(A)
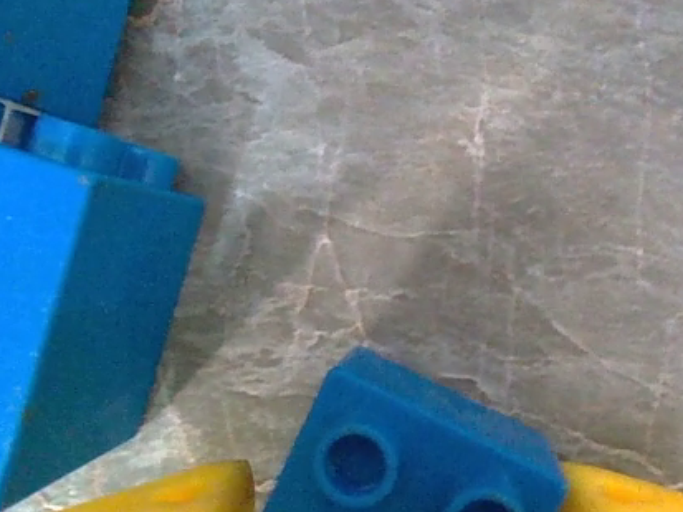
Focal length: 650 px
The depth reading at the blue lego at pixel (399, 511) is 0.075 meters.
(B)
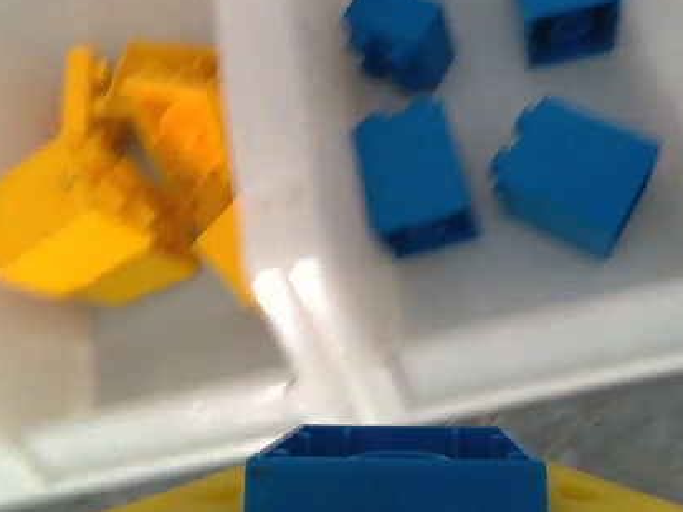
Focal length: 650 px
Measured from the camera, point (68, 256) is 0.209 meters away.
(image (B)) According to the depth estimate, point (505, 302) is 0.212 meters from the camera.
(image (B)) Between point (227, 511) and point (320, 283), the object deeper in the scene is point (320, 283).
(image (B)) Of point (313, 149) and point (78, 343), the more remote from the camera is point (78, 343).
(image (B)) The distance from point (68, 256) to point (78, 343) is 0.054 meters.
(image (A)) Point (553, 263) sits 0.092 meters from the camera.
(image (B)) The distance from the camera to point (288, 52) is 0.173 meters.
